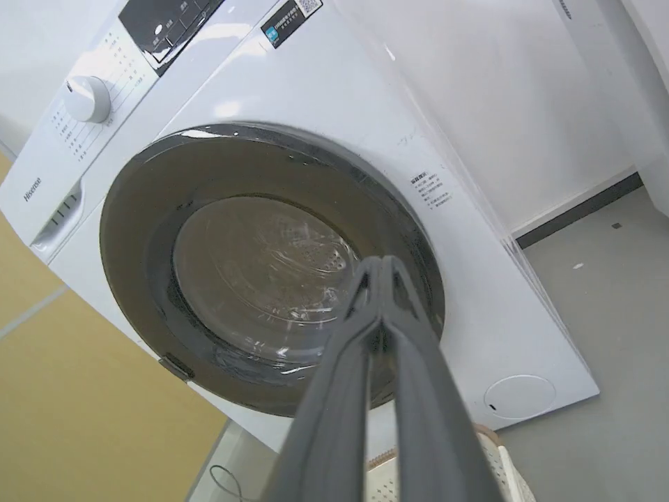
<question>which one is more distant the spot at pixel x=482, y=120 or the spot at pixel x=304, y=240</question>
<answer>My answer is the spot at pixel x=482, y=120.</answer>
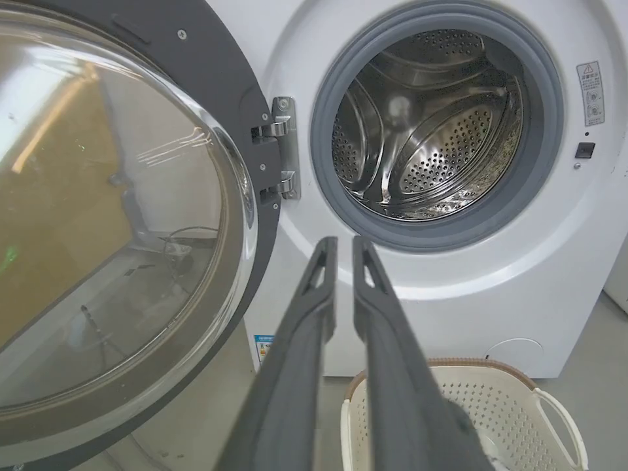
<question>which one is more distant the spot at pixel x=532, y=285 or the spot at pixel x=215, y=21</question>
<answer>My answer is the spot at pixel x=532, y=285.</answer>
